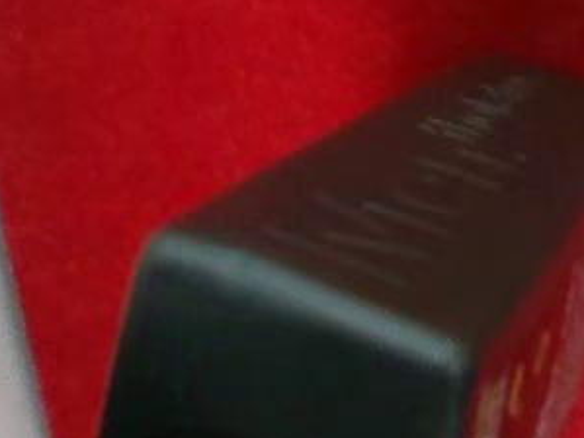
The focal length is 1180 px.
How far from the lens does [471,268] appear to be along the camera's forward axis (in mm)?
114

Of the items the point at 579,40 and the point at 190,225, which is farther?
the point at 579,40

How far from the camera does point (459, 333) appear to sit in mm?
101

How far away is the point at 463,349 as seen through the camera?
100mm

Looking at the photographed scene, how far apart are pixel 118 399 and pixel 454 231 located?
1.46 inches

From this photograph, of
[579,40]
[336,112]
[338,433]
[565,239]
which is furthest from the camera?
[336,112]

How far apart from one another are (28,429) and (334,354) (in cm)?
18.0

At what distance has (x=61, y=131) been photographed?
246mm

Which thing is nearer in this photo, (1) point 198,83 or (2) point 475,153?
(2) point 475,153

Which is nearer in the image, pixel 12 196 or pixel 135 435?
pixel 135 435

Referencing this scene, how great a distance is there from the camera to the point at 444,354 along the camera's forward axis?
0.099m

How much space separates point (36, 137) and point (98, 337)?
44 mm

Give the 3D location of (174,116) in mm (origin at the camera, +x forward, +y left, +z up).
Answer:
(233, 23, 20)

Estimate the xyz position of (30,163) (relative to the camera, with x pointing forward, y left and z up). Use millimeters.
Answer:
(251, 55, 12)

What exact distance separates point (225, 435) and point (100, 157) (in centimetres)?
14.3

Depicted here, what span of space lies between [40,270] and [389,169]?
0.140m

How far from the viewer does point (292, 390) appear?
10.6 centimetres

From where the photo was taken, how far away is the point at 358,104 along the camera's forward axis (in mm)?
214

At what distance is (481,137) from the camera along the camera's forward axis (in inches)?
6.02

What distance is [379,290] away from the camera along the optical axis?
0.348ft

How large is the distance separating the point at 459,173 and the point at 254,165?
0.093 metres

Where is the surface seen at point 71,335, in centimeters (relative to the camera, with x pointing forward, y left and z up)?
(25.9, 4.7, -2.4)

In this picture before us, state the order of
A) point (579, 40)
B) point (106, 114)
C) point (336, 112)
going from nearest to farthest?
1. point (579, 40)
2. point (336, 112)
3. point (106, 114)
